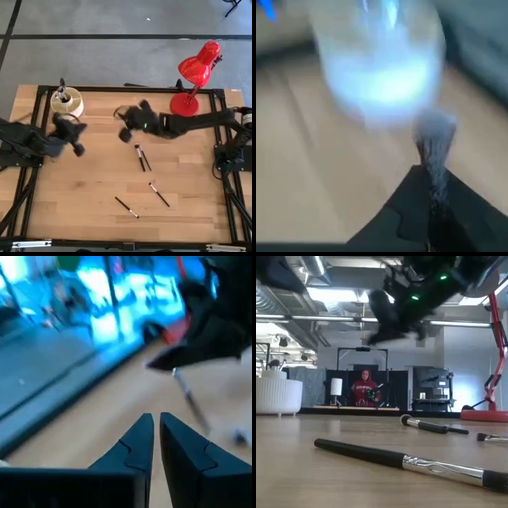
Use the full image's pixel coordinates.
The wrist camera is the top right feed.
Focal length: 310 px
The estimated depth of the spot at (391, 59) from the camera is 35.4 centimetres.
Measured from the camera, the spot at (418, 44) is 35.8 centimetres away.
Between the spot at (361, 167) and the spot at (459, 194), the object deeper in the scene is the spot at (361, 167).
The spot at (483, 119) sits 39.3 centimetres from the camera.
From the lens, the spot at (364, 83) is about 37.4 centimetres away.
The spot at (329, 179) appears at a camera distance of 32.4 centimetres.
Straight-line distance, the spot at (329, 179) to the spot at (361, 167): 3.5 centimetres.
